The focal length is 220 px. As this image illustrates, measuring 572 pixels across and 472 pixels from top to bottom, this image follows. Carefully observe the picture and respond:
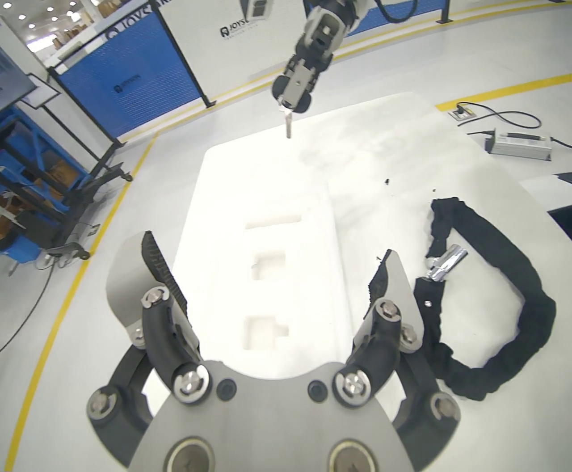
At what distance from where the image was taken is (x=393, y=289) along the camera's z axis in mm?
90

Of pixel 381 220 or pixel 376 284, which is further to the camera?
pixel 381 220

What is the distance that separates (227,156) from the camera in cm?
58.8

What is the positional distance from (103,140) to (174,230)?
2.66m

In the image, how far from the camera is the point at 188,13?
78.78 inches

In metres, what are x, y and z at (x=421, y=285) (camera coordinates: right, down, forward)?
(0.173, 0.054, 0.246)

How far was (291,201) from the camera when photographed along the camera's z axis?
36.6 cm

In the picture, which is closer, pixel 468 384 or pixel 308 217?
pixel 468 384

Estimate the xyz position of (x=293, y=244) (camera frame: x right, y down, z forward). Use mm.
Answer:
(29, 7, 314)

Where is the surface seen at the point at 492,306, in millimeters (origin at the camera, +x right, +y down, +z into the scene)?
(249, 76, 226)

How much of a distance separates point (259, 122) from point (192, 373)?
7.531 ft

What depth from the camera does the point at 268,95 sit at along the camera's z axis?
2.33m

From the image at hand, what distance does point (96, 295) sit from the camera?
1354mm

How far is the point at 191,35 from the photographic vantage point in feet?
7.09

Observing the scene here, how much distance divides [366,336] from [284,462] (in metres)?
0.05

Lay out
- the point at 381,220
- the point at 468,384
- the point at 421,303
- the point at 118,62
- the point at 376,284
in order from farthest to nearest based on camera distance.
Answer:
the point at 118,62, the point at 381,220, the point at 421,303, the point at 468,384, the point at 376,284

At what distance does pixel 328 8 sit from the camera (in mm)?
242

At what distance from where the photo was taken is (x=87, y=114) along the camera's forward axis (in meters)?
2.71

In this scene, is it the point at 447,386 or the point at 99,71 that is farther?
the point at 99,71

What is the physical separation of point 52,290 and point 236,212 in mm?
2110

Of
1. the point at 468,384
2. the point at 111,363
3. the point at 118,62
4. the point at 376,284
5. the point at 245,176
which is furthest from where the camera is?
the point at 118,62

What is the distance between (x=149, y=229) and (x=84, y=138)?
88.89 inches

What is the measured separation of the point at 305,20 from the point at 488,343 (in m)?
3.09
